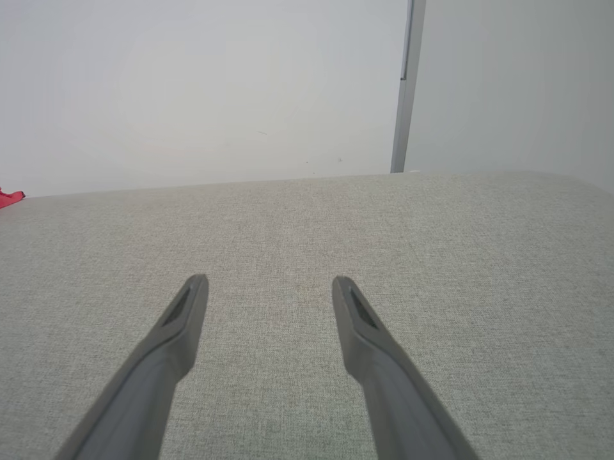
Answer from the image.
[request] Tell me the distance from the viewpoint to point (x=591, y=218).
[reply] Roughly 32.5cm
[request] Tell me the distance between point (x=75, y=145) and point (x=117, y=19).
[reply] Roughly 27.0cm
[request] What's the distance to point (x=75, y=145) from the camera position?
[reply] Roughly 62.6cm
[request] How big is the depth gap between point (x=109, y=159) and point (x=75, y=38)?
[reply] Roughly 11.2cm
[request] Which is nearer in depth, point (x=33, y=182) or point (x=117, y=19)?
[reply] Point (x=117, y=19)
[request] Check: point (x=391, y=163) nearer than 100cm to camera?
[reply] Yes
